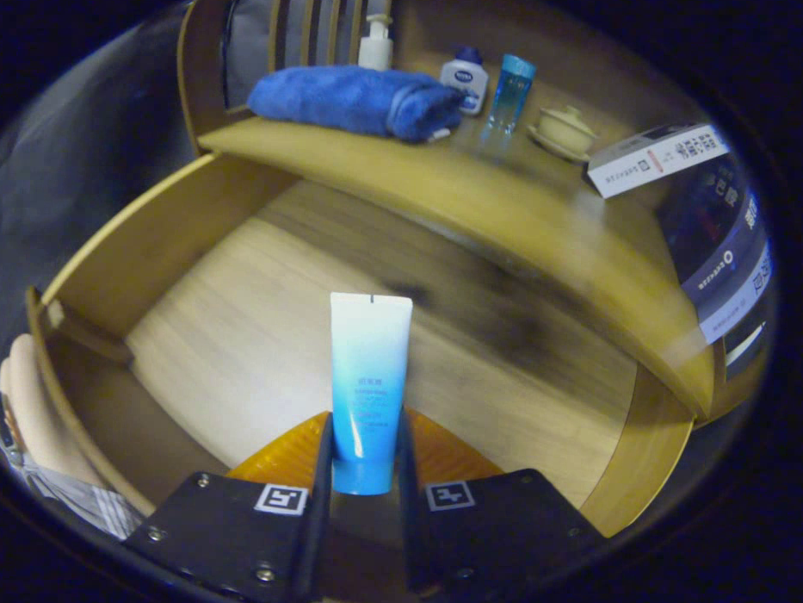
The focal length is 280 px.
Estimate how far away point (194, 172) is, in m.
0.174
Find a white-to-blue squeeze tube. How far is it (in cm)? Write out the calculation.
Location: (367, 375)
Endpoints: (332, 393), (403, 397)
Size in the image = √((403 - 332)² + (397 - 393)²) = 71 px
Actual size ≈ 3.3 cm
Distance from the camera = focal length × actual size / size in the image = 280 × 3.3 / 71 = 13.0 cm
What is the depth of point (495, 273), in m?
0.246
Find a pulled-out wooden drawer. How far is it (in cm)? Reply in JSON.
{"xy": [155, 245], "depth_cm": 18.6}
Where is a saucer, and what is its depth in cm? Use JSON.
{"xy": [546, 141], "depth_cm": 20.4}
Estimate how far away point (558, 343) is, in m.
0.214
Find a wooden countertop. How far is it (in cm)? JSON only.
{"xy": [463, 194], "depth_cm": 13.1}
